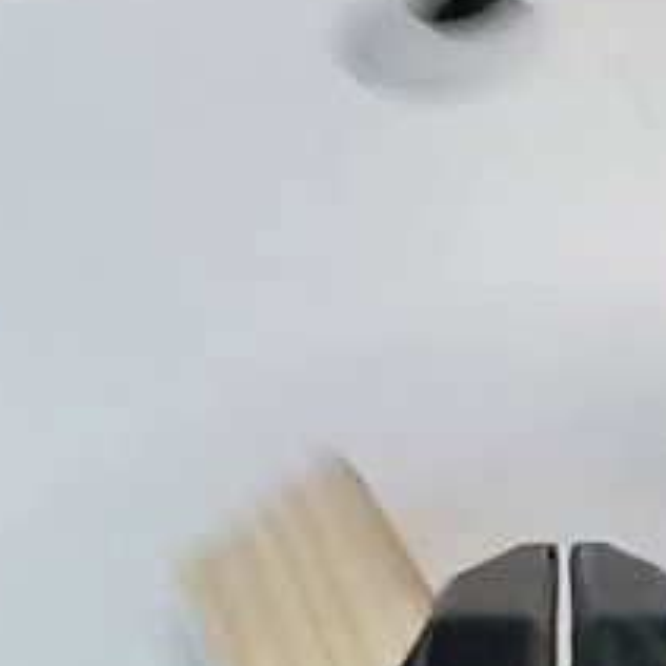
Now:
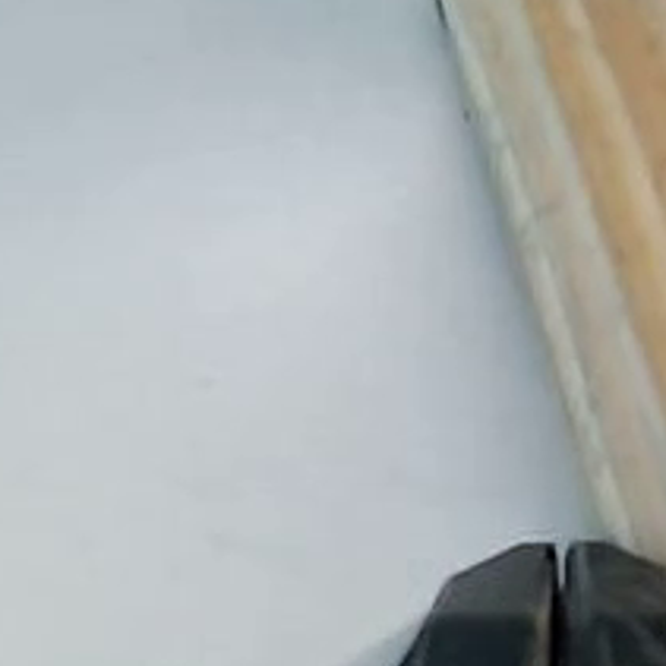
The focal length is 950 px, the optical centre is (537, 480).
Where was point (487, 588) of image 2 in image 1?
on the gripper
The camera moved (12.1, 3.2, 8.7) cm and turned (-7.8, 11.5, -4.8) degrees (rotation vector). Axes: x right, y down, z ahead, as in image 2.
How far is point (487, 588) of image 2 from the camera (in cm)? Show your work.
In image 1: it moves with the camera, so can't triangulate
Estimated depth ≈ 8.1 cm
